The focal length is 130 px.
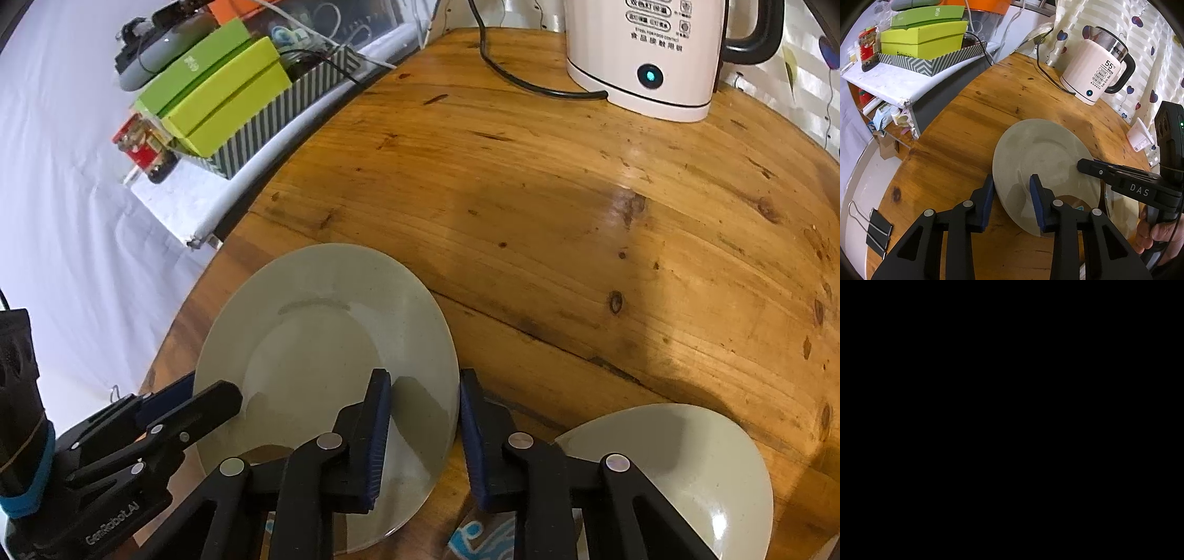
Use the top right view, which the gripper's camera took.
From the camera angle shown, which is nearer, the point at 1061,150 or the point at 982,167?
the point at 982,167

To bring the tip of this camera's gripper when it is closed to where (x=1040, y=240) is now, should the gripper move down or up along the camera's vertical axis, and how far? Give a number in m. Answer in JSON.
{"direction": "down", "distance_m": 0.067}

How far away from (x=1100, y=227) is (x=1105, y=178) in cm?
8.9

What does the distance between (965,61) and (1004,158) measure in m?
0.292

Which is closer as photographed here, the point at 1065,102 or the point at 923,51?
the point at 923,51

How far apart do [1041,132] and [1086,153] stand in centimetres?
7.7

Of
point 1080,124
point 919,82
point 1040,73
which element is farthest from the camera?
point 1040,73

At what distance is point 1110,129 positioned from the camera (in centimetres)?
31.5

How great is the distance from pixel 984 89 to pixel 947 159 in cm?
14.2

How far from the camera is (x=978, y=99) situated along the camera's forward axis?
0.196 metres

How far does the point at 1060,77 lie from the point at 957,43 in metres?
0.327

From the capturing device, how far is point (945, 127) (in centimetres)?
15.2

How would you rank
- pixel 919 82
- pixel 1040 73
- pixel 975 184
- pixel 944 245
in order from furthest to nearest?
pixel 1040 73 → pixel 919 82 → pixel 975 184 → pixel 944 245

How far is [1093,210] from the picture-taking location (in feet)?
0.212

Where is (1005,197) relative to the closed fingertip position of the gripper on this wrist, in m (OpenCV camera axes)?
(-0.004, 0.011, -0.023)

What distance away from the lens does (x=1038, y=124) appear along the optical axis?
0.170 meters

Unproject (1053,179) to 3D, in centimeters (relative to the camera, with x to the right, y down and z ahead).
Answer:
(4.8, 4.0, 14.4)

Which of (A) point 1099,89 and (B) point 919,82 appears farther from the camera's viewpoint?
(A) point 1099,89

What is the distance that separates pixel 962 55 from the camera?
24.5 cm

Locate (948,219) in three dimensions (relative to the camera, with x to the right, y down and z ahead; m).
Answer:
(-0.038, 0.046, 0.064)

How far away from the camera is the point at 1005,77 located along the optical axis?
0.261 m

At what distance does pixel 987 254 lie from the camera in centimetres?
9.0

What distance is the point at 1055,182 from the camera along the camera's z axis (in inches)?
5.58

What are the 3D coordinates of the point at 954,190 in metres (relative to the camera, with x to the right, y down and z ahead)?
(-0.056, 0.045, 0.117)

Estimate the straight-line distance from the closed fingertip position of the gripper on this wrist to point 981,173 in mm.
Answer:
31

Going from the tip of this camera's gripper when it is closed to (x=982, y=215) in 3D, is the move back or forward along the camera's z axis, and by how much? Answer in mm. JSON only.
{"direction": "back", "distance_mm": 60}

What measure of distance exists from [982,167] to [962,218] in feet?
0.261
